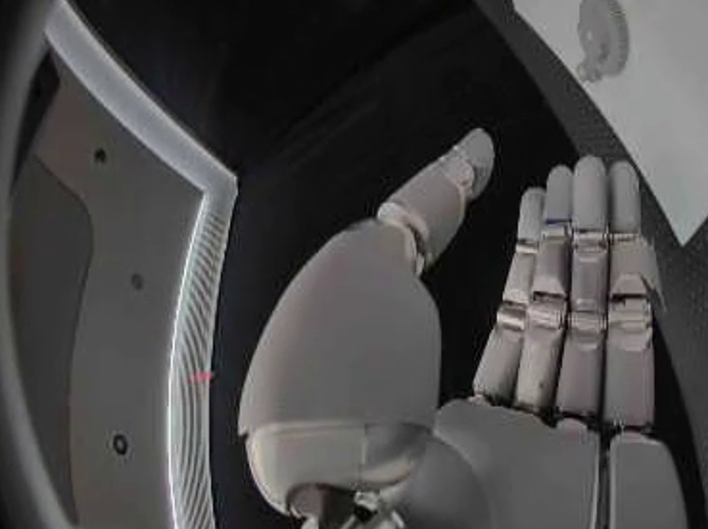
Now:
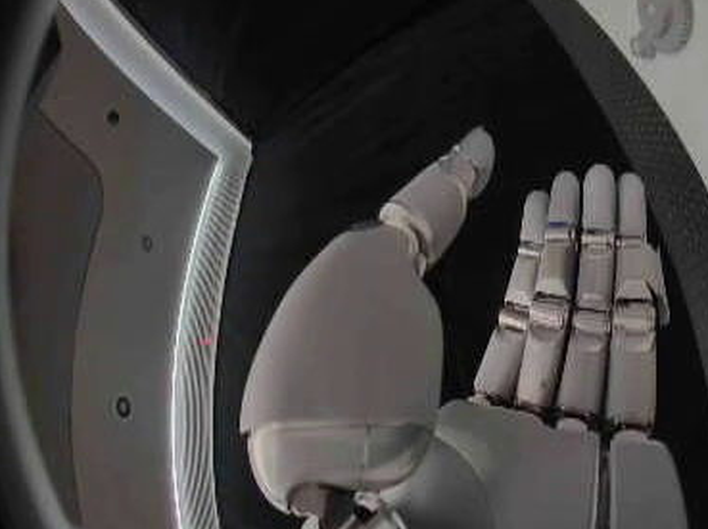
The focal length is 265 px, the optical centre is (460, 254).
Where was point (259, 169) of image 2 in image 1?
[245, 202]
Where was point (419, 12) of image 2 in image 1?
[395, 40]
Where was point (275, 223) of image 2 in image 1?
[262, 255]
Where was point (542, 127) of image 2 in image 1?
[515, 145]
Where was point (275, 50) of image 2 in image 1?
[257, 84]
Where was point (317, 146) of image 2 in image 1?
[301, 177]
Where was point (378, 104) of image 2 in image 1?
[358, 133]
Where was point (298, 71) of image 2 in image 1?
[280, 104]
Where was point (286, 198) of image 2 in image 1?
[273, 230]
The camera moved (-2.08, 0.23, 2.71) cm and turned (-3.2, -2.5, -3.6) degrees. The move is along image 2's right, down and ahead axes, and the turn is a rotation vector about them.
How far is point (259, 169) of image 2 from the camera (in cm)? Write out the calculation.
In image 1: (245, 202)
Lens distortion: too large to triangulate
Depth by eye ≈ 115.6 cm
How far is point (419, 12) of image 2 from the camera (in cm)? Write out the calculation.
In image 1: (395, 40)
Lens distortion: too large to triangulate
Depth by eye ≈ 101.1 cm
